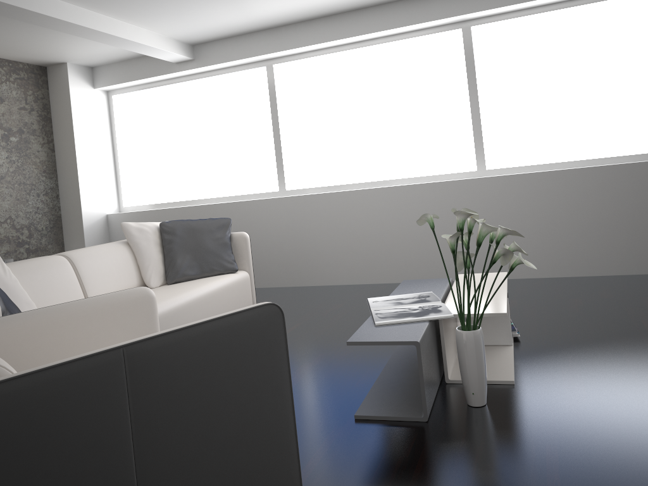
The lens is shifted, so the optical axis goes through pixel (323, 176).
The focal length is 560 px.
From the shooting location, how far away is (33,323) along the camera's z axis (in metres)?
1.73

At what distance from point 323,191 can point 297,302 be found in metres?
1.25

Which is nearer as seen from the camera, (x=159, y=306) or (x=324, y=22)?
(x=159, y=306)

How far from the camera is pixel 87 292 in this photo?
3.37m

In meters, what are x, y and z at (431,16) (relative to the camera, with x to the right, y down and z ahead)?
(0.94, -1.39, 4.84)

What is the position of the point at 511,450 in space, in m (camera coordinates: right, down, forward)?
(0.63, 0.93, 1.88)

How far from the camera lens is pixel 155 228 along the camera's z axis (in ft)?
13.3

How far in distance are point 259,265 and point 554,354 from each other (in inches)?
128

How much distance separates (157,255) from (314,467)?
238cm

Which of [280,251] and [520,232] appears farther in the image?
[280,251]

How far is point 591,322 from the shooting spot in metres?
3.22

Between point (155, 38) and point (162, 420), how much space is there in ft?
14.5

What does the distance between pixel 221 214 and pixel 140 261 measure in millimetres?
1803

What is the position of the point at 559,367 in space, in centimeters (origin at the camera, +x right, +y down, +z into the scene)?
(109, 89, 259)

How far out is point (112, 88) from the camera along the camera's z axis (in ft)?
20.5

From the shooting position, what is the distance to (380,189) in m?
5.04

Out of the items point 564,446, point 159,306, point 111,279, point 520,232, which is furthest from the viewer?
point 520,232

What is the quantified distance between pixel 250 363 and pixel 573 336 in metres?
2.23

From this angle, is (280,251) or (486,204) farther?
(280,251)

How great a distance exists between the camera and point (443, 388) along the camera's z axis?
8.14ft

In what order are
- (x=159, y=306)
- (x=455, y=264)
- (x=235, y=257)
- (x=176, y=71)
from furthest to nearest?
(x=176, y=71), (x=235, y=257), (x=159, y=306), (x=455, y=264)

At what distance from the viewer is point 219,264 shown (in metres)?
4.03

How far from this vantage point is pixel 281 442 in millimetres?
1489
